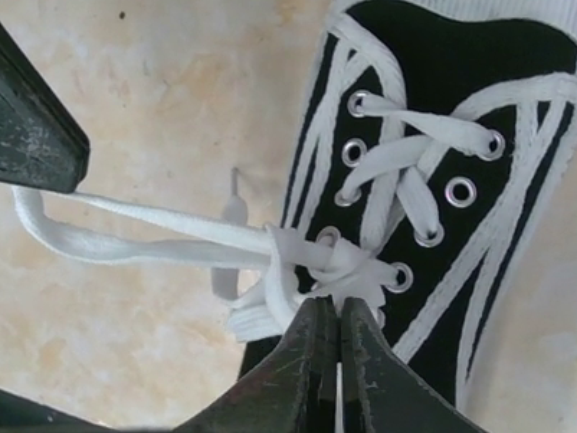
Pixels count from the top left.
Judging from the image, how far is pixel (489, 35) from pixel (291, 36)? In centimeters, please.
about 9.5 cm
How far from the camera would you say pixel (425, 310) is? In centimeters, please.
about 17.1 cm
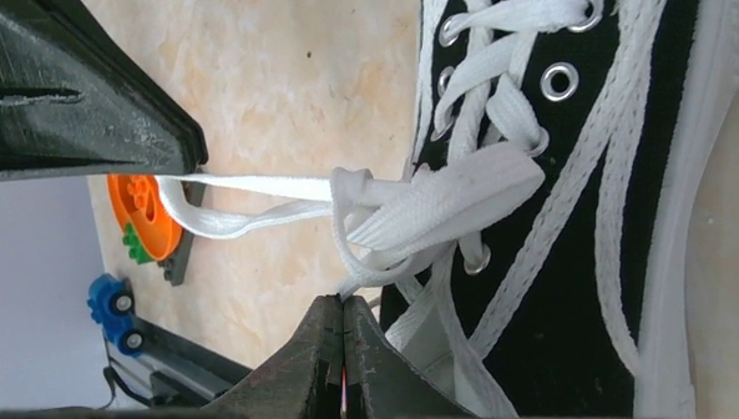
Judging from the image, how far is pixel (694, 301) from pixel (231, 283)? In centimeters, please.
about 31.3 cm
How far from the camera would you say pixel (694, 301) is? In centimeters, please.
about 15.8 cm
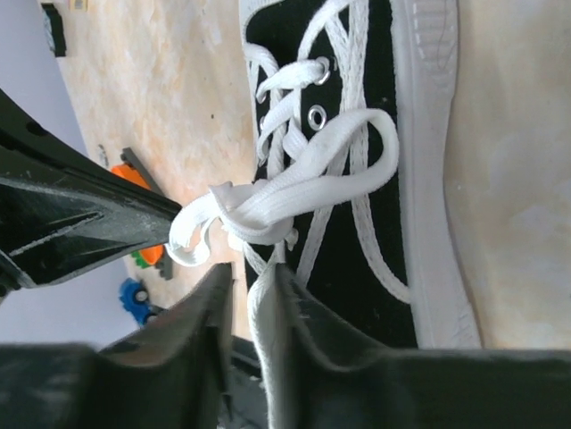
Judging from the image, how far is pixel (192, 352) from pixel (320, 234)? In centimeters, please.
about 6.5 cm
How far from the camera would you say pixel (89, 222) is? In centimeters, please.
about 17.1 cm
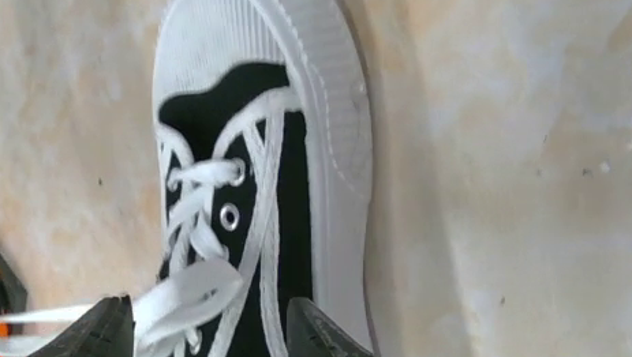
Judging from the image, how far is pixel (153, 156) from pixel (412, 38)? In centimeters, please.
about 15.8 cm
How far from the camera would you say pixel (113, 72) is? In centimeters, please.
about 32.2 cm
